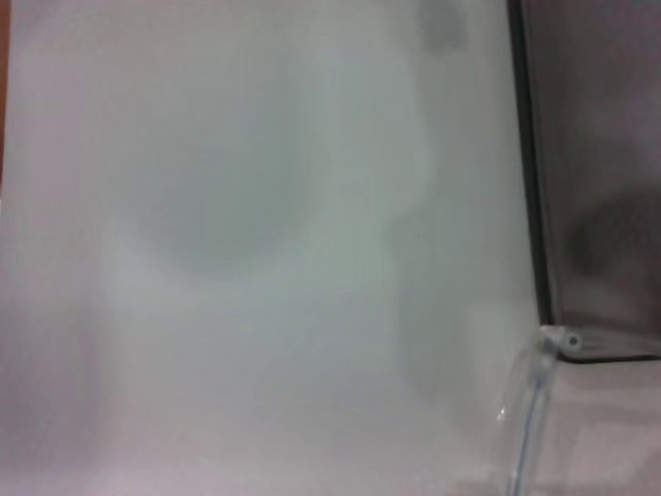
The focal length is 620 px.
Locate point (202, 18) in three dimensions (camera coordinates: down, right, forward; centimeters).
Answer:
(-9.3, -5.4, 25.2)

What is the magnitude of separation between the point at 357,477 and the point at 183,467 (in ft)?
0.205

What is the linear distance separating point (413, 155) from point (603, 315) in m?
0.087

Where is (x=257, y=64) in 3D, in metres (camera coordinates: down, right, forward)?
(-0.073, -0.031, 0.247)

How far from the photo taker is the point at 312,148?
239 millimetres

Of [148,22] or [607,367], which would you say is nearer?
[607,367]

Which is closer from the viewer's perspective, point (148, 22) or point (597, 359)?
point (597, 359)

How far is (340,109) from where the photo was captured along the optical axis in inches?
9.48

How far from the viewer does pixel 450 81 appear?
23.8 cm

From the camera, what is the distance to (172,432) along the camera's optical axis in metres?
0.227

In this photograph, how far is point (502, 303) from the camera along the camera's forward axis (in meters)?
0.223

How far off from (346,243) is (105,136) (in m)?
0.104

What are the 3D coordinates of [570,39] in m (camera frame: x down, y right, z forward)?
(-0.075, 0.083, 0.225)

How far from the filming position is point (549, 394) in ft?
0.711

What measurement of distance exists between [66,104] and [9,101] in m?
0.024

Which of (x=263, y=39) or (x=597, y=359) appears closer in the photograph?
(x=597, y=359)

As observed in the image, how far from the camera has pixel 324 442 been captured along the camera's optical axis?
222 millimetres

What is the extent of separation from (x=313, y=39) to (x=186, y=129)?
61 millimetres

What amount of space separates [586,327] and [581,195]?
45mm

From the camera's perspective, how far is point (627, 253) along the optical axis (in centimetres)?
21.2

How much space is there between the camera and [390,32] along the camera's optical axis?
9.60 inches
